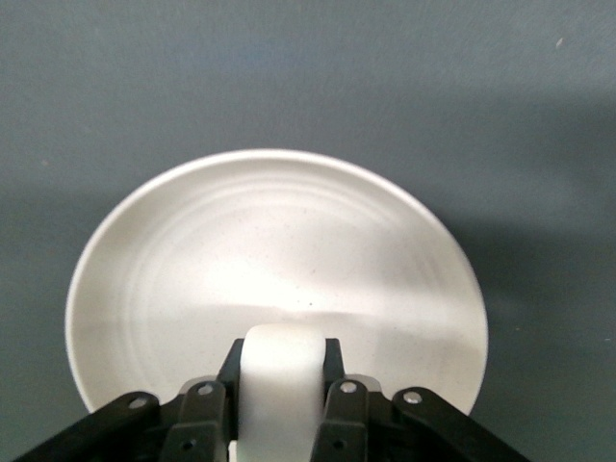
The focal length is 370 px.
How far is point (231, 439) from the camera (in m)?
0.126
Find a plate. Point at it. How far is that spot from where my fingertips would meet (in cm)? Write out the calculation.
Where the fingertips would meet: at (287, 376), depth ≈ 16.4 cm
Plate: at (241, 240), depth ≈ 18.6 cm
Ahead = object depth − fingertip depth = 18.6 − 16.4 = 2.2 cm
Right of the fingertips ≈ -2.4 cm
Down from the fingertips ≈ -6.0 cm
Distance = √(ahead² + right² + down²) = √(2.2² + (-2.4)² + (-6.0)²) = 6.8 cm
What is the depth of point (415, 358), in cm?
19.5
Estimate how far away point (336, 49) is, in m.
0.161
